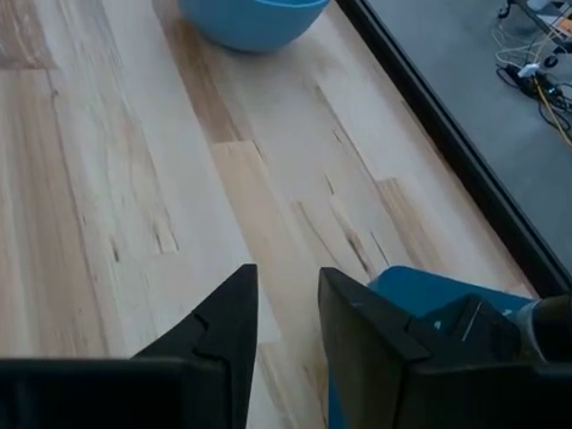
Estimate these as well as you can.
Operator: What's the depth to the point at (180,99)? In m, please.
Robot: 0.306
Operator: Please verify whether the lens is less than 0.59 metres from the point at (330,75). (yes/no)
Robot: yes
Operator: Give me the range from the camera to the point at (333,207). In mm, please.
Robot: 305
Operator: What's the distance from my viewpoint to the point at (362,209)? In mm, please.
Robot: 315
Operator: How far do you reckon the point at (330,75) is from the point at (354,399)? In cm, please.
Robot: 36.1
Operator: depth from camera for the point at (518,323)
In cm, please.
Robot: 19.7
